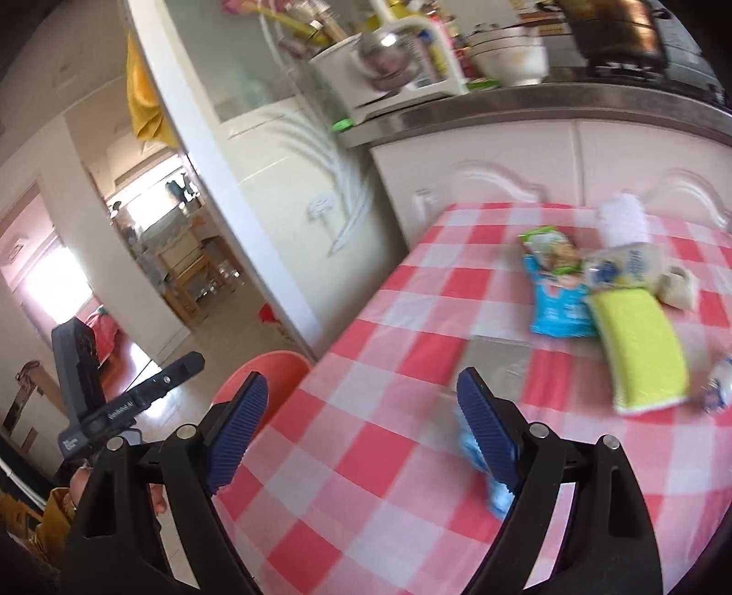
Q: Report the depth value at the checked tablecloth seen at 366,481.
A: 193 mm
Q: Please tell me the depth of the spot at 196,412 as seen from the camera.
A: 1227 mm
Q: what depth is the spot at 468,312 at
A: 286 mm
